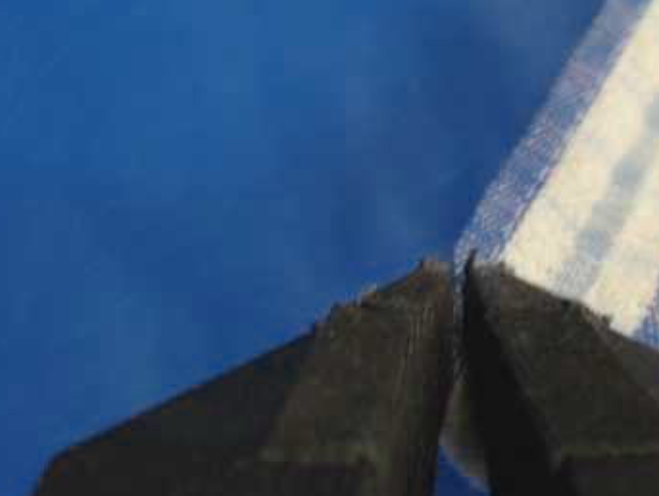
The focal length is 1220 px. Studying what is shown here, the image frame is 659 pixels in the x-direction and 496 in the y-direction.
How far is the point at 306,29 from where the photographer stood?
0.24 meters

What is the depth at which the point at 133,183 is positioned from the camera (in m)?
0.23

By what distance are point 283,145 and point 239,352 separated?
41mm

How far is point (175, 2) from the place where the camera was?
24.6 cm

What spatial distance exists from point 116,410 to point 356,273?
1.92 inches

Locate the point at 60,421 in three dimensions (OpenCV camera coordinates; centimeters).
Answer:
(-4.7, 3.1, 21.9)

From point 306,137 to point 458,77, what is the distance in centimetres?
3.1

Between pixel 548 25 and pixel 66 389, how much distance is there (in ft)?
0.37

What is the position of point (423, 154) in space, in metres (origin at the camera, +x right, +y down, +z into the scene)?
(0.018, -0.018, 0.229)

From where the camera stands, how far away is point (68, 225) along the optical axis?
0.761 ft

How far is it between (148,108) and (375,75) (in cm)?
4.4

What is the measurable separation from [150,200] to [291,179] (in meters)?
0.03

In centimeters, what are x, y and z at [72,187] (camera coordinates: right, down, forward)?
(-4.8, -1.1, 23.5)

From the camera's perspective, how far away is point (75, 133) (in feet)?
0.78

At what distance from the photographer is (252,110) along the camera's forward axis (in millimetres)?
236

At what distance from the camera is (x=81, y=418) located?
0.22 m

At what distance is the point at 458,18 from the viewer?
239 millimetres

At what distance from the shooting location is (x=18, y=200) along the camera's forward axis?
0.23 metres
